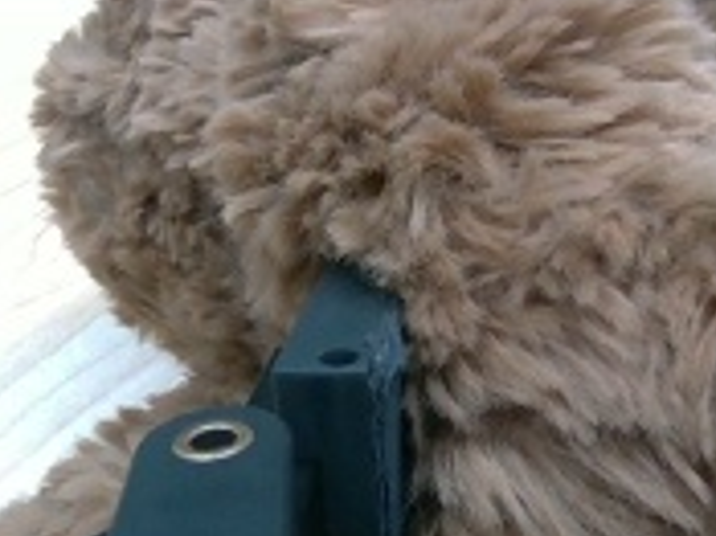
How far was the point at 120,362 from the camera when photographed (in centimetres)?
26.9

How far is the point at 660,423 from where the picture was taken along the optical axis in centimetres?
8.5

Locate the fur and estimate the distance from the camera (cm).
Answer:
(570,247), 9.0 cm

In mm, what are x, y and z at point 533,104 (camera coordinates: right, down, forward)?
(19, -18, 96)

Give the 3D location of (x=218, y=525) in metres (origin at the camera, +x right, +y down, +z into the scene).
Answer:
(-0.010, 0.020, 0.069)

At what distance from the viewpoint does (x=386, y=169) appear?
0.327 ft

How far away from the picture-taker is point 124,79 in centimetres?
16.6

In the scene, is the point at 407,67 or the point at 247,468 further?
the point at 407,67

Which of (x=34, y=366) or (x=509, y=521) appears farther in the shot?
(x=34, y=366)

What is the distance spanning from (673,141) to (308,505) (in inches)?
2.09

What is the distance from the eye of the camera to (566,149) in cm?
9.4

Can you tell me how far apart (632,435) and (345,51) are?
0.176 ft

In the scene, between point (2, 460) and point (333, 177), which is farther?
point (2, 460)

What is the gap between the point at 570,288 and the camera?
0.090 metres

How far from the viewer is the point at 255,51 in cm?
11.8

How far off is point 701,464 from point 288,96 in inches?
2.46

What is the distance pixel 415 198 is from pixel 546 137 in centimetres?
1.6

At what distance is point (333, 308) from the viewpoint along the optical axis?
0.095 metres
